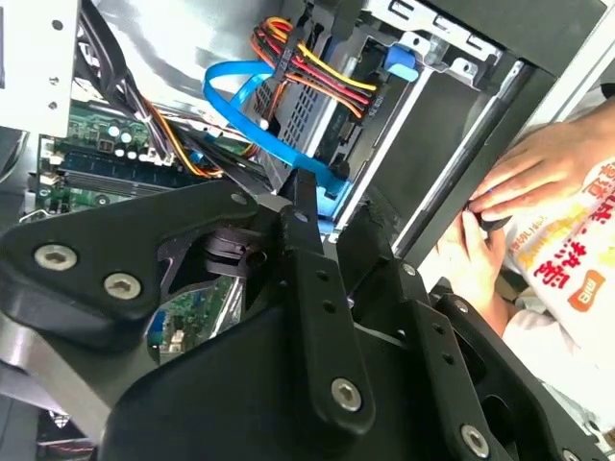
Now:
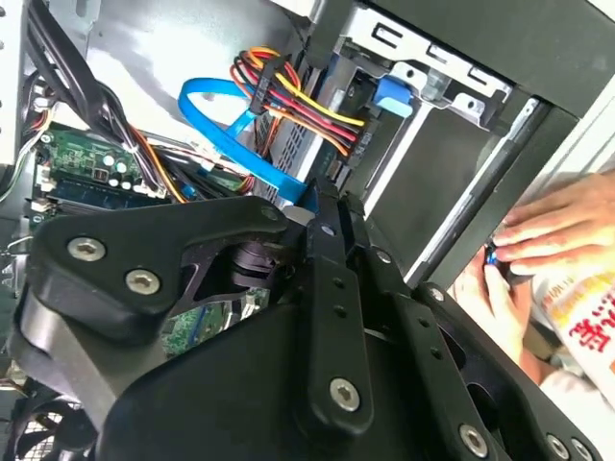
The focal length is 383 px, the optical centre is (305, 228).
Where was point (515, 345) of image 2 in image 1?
[487, 289]
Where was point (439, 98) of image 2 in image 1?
[438, 62]
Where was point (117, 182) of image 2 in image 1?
[123, 153]
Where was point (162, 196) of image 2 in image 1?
[169, 164]
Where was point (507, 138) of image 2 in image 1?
[497, 97]
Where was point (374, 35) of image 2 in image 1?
[390, 8]
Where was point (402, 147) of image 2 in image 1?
[406, 108]
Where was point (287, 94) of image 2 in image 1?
[308, 63]
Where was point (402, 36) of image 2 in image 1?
[413, 9]
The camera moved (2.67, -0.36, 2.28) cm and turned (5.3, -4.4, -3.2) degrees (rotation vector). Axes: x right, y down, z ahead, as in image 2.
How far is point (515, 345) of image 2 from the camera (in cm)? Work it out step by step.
In image 1: (487, 289)
Lens distortion: small
Corrected for the turn = (487, 289) rotated by (-5.3, 4.4, 3.2) degrees = (524, 341)
Shift in x = 524 - 515 = 9 px, too small to triangulate
Depth ≈ 49.9 cm
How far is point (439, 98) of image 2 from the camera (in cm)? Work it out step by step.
In image 1: (438, 62)
Lens distortion: small
Corrected for the turn = (438, 62) rotated by (-5.3, 4.4, 3.2) degrees = (475, 107)
Shift in x = 475 - 439 = 36 px
Pixels from centre = 475 - 305 = 170 px
Depth = (focal length · move right - pixels from centre · move ahead) / shift = (383 · 2.67 - 170 · 2.28) / 36 = (1022.61 - 387.6) / 36 = 635.01 / 36 = 17.6 cm
